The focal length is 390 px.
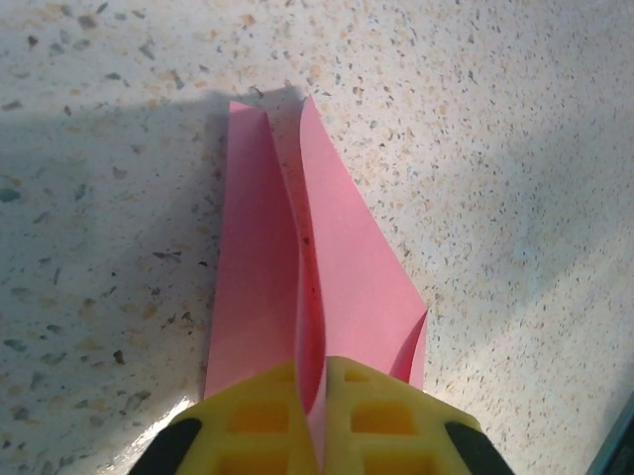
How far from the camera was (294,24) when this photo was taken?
115mm

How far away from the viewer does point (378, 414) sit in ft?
0.229

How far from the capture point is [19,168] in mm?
77

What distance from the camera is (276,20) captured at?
11.1cm

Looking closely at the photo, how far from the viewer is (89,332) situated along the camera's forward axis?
0.283 ft

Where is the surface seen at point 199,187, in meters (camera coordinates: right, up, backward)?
(-0.030, 0.013, -0.100)

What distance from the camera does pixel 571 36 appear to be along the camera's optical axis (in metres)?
0.232

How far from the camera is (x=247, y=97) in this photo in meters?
0.107

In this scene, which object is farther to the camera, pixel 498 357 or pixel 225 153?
pixel 498 357

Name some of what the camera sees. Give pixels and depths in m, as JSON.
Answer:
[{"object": "paper", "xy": [337, 287], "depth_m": 0.129}]

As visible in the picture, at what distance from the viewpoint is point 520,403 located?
0.215m

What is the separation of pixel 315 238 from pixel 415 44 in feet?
0.287

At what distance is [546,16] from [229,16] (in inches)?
7.72

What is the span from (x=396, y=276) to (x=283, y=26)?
3.68 inches

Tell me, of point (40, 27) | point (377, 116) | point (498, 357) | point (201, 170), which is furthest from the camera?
point (498, 357)

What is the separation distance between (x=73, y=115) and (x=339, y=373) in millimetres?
79

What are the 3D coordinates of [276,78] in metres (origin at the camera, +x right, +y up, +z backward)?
(-0.012, 0.046, -0.112)

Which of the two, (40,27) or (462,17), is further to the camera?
(462,17)
